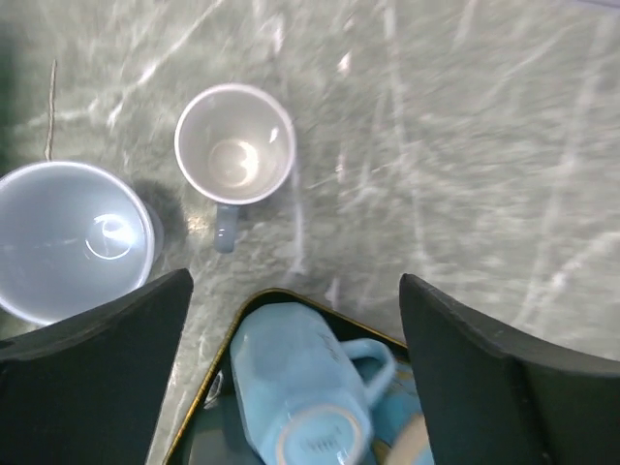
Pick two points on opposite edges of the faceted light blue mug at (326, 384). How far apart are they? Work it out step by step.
Physical span ≈ 10.3 cm
Opposite edges: (234, 384), (389, 384)
Span in the image = 389 - 234 = 155 px
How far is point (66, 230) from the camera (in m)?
0.240
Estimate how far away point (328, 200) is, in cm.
32.2
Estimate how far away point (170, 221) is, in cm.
29.6
